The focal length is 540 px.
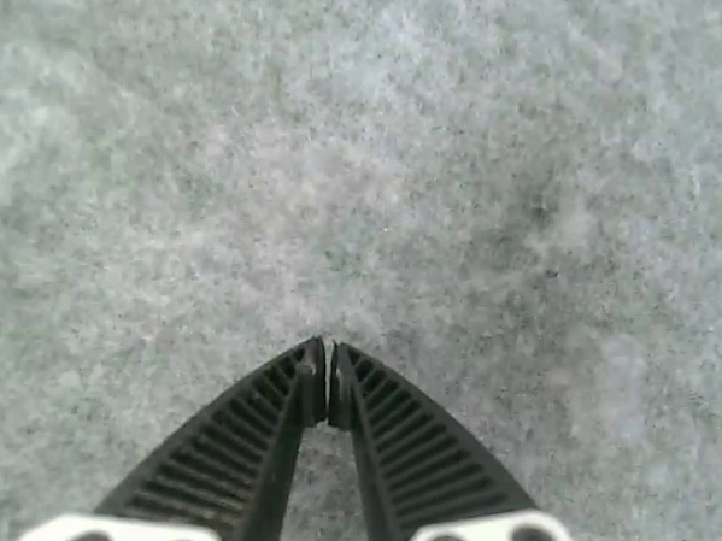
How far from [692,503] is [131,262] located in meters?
0.17

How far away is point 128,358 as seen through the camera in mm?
129

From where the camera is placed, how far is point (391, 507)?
0.08m

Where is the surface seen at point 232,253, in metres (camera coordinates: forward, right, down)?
(0.136, -0.032, -0.004)

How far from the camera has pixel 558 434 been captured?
15.3 cm

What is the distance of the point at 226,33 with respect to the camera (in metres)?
0.14

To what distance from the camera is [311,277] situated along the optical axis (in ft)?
0.46

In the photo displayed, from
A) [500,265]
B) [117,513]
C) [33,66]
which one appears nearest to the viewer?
[117,513]

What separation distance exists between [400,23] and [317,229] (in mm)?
63

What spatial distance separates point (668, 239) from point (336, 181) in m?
0.10

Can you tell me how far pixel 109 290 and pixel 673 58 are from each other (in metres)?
0.18

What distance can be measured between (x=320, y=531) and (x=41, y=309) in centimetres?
8.5

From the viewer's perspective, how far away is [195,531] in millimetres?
70

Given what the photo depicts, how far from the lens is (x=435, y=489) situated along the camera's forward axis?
0.08 metres

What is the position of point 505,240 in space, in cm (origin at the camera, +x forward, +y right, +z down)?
(15.3, 4.1, -0.9)

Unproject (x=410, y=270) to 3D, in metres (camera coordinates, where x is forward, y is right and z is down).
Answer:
(0.146, 0.013, 0.000)

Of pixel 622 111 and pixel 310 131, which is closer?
pixel 310 131

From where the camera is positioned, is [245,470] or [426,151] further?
[426,151]

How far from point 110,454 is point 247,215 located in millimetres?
64

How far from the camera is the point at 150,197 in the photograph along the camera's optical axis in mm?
132

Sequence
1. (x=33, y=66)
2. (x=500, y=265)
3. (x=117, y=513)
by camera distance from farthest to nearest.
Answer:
(x=500, y=265) > (x=33, y=66) > (x=117, y=513)

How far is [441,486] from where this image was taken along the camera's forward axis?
85 mm

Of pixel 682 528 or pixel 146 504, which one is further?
pixel 682 528
